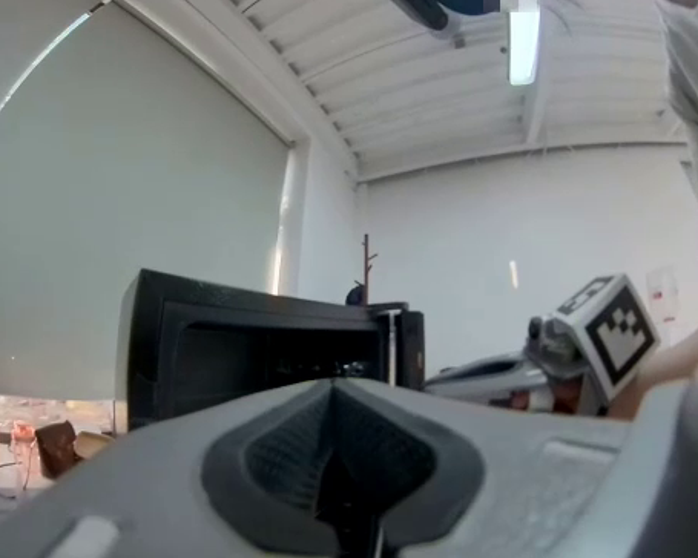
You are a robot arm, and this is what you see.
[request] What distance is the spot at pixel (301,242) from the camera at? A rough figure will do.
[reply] 5 feet.
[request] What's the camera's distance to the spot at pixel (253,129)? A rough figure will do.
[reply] 5 feet.
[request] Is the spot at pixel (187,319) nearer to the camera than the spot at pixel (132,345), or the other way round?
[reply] The spot at pixel (132,345).
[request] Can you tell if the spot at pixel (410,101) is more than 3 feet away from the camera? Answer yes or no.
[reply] Yes.
